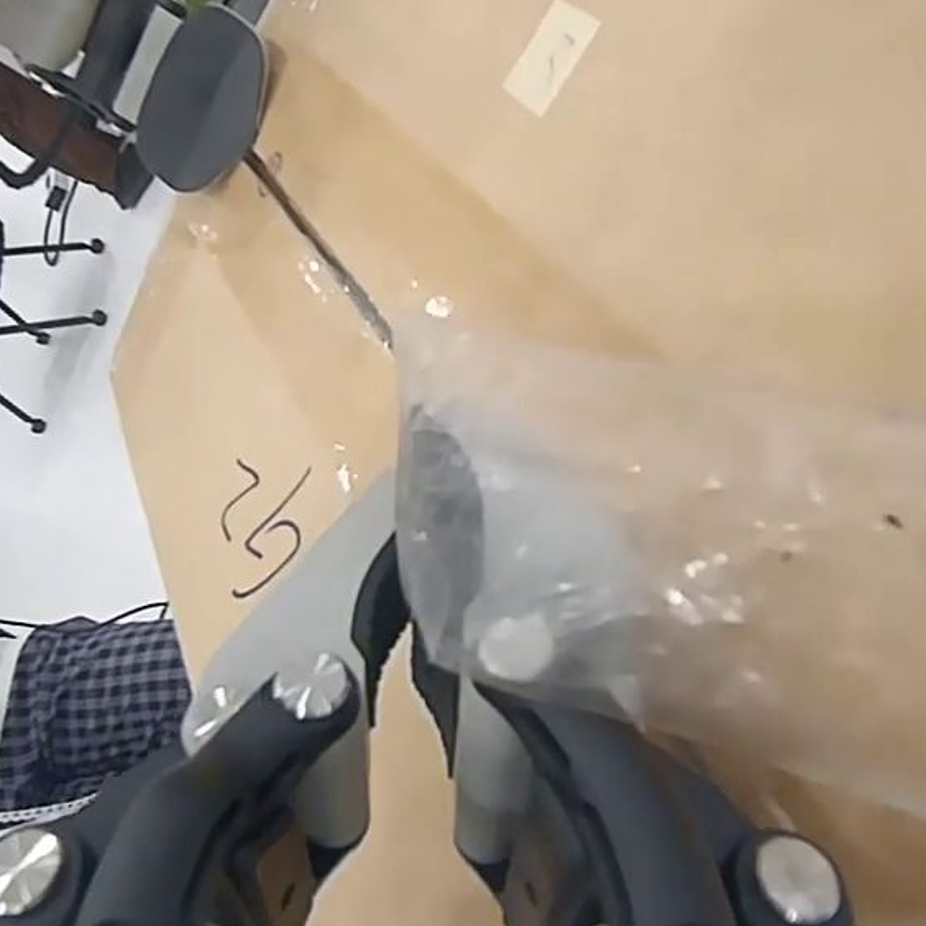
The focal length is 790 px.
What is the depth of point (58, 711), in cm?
83.3
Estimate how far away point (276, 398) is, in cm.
22.1
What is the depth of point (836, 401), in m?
0.100
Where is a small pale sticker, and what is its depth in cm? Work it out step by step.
Pixel: (562, 40)
Edges: (522, 104), (579, 10)
Size in pixels = √((579 - 522)² + (104 - 10)²) = 110 px
Actual size ≈ 2.1 cm
Distance from the camera = focal length × actual size / size in pixels = 790 × 2.1 / 110 = 15.1 cm
